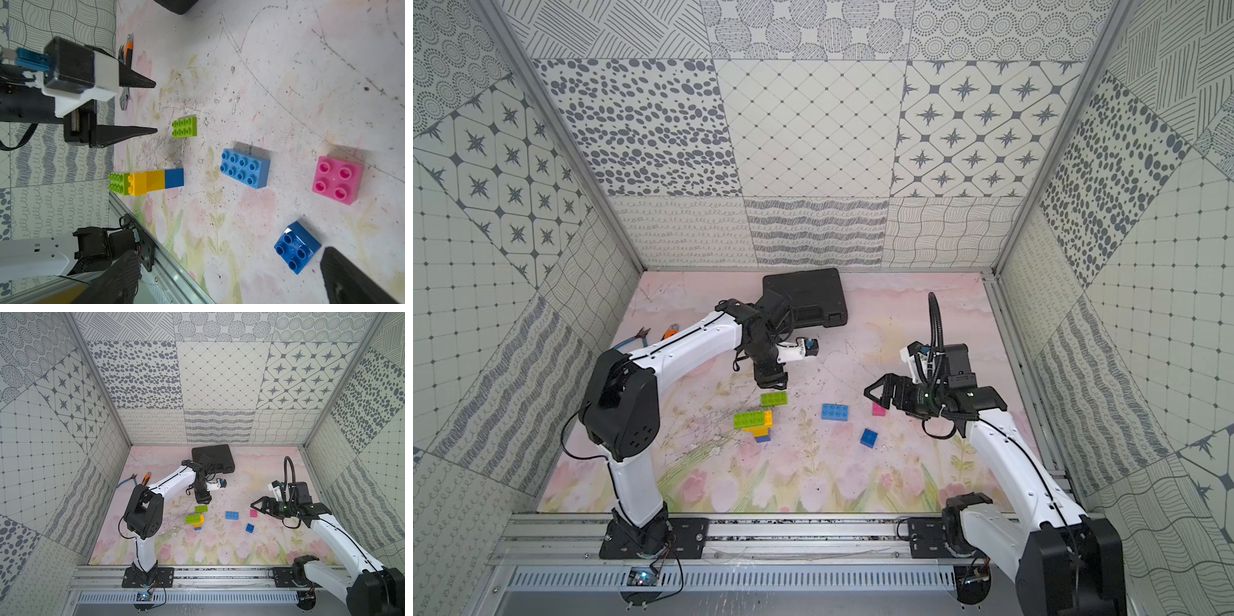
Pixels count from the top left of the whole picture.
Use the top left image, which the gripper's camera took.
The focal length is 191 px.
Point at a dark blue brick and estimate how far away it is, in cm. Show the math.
Location: (296, 247)
Endpoints: (284, 259), (309, 233)
Size in the image = sqrt((309 - 284)^2 + (259 - 233)^2) = 36 px
Real size ≈ 3.7 cm
Depth = focal length * real size / size in the image = 191 * 3.7 / 36 = 19.6 cm
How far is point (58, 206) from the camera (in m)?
0.647
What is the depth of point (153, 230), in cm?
46.7
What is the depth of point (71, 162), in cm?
65.0
